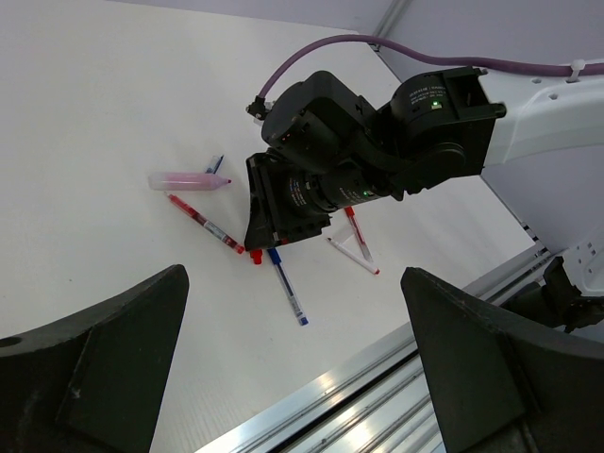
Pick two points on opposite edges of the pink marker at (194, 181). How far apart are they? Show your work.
Actual span ≈ 10.6 cm
Opposite edges: (148, 181), (230, 181)
Span in pixels = 230 − 148 = 82 px
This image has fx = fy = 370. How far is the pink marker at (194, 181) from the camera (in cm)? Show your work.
Distance from the camera = focal length × actual span / span in pixels = 370 × 10.6 / 82 = 47.8 cm
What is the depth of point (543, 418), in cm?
6.8
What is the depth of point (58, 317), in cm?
34.1
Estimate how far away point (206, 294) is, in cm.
41.2
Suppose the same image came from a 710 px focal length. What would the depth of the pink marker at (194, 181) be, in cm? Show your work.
Distance from the camera = focal length × actual span / span in pixels = 710 × 10.6 / 82 = 91.8 cm
